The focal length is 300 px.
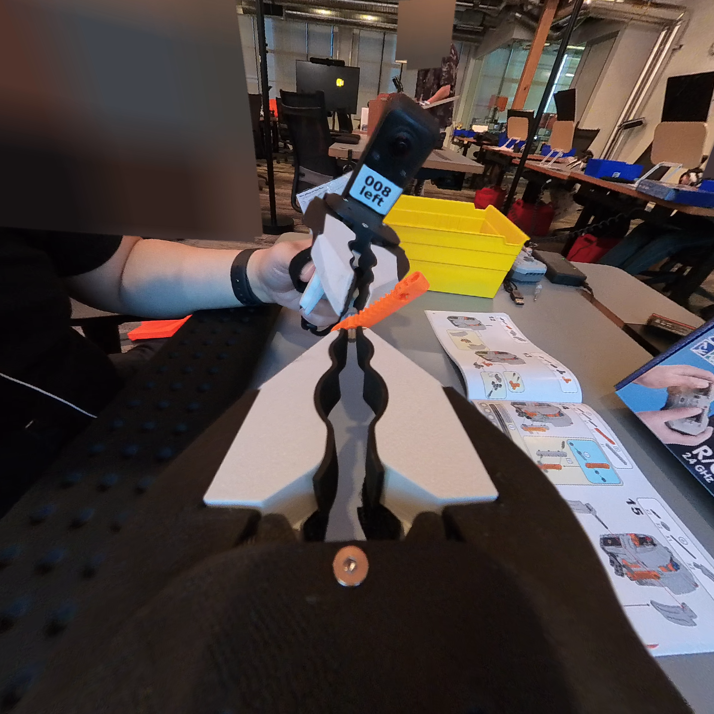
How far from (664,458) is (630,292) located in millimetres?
441

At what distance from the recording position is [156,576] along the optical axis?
0.052 m

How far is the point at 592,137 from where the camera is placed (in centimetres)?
370.9

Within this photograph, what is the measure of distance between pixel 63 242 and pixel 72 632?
378 mm

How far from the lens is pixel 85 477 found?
0.191 metres

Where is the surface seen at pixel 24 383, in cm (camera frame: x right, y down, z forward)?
(-24.5, 1.9, 22.1)

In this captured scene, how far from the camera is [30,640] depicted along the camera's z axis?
0.438 feet

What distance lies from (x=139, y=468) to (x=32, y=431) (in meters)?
0.107

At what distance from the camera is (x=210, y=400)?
25.0 cm

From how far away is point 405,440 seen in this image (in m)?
0.078

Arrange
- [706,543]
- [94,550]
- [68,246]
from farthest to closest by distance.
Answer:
[68,246], [706,543], [94,550]

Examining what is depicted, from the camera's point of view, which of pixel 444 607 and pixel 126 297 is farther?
pixel 126 297

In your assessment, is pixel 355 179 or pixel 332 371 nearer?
pixel 332 371

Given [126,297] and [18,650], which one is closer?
[18,650]

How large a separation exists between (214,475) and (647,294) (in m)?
0.787

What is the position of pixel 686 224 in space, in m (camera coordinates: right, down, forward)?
(1.856, -0.746, 1.709)

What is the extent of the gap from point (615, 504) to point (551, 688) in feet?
0.878

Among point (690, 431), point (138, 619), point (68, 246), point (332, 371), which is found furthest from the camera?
point (68, 246)

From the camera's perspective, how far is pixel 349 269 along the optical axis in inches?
6.94

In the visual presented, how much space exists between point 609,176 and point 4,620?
3.198m

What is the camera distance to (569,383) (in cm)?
32.0

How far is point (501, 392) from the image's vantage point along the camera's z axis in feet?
1.016

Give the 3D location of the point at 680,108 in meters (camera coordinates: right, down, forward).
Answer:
(1.840, -1.417, 1.723)
